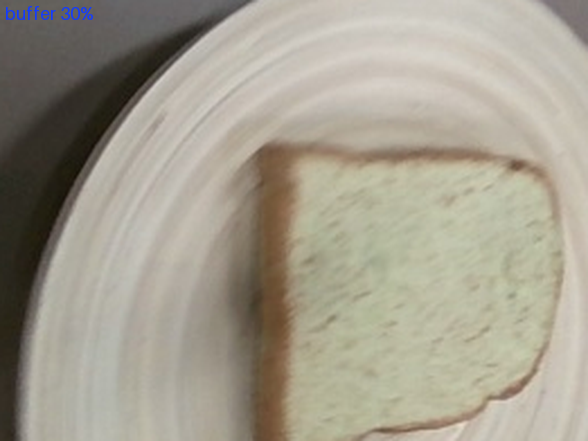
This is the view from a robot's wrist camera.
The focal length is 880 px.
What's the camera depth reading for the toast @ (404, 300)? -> 33.7 centimeters
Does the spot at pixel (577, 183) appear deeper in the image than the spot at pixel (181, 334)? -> yes
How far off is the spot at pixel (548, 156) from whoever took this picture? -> 38.2 centimeters
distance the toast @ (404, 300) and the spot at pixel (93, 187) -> 13.3 centimeters
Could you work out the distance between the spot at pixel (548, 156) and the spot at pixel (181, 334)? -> 18.3 centimeters
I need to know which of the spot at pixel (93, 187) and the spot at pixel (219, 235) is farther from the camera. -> the spot at pixel (219, 235)
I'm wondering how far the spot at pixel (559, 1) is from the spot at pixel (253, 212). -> 20.5 centimeters
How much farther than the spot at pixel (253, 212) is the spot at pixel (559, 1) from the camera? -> 10.1 centimeters
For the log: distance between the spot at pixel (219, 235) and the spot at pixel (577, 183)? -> 17.8 centimeters
